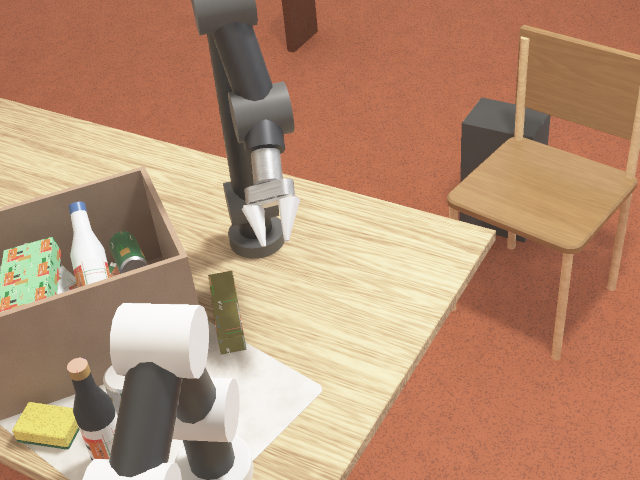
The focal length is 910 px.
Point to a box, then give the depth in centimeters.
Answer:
(29, 273), 157.8 centimeters

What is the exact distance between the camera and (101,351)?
156.9cm

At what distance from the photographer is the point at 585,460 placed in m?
2.526

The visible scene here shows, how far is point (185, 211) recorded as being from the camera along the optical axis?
1989 mm

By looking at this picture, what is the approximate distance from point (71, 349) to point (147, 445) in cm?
48.2

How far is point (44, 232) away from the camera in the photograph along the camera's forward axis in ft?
5.673

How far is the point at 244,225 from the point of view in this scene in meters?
1.824

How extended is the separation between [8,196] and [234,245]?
1.980 ft

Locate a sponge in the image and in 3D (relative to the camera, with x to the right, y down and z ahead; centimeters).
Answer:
(46, 426), at (-45.3, 30.9, 151.0)

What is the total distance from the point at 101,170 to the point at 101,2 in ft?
10.781

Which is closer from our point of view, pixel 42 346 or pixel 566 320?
pixel 42 346

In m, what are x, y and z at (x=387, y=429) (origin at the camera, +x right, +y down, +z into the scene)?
(0.197, 0.554, 2.664)

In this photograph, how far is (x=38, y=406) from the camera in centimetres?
154.5

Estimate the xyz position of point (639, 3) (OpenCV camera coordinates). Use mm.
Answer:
(1607, -1190, 4585)

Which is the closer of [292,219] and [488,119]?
[292,219]

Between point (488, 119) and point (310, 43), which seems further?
point (310, 43)

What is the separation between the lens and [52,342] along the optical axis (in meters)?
1.517

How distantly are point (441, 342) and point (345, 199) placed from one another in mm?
1078

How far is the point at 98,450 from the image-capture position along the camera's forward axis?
1416 millimetres
